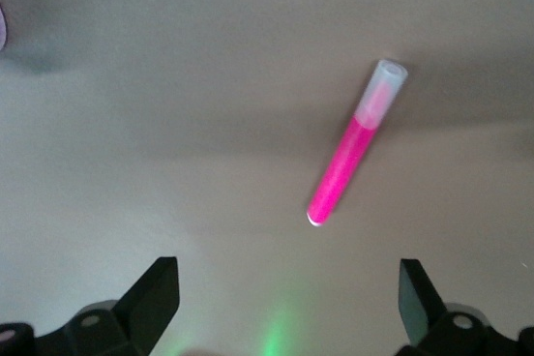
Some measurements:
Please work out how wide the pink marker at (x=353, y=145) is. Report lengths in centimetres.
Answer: 1.6 cm.
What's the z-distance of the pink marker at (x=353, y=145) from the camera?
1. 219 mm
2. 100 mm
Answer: 1
